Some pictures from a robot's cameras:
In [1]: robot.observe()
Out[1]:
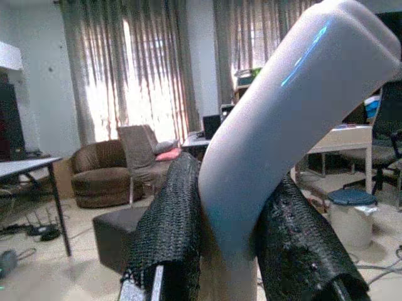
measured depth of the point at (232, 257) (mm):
75
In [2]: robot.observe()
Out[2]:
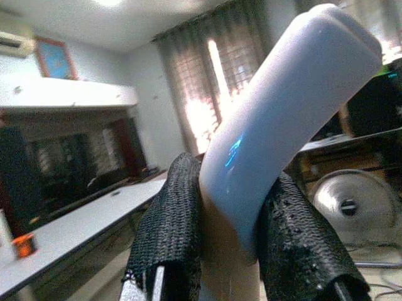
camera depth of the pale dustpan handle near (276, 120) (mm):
67
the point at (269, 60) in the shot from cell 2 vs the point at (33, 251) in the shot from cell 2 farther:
point at (33, 251) in the shot from cell 2
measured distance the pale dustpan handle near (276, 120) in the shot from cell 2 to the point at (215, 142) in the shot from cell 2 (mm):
20
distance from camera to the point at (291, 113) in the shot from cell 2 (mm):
67
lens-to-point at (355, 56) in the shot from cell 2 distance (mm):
64
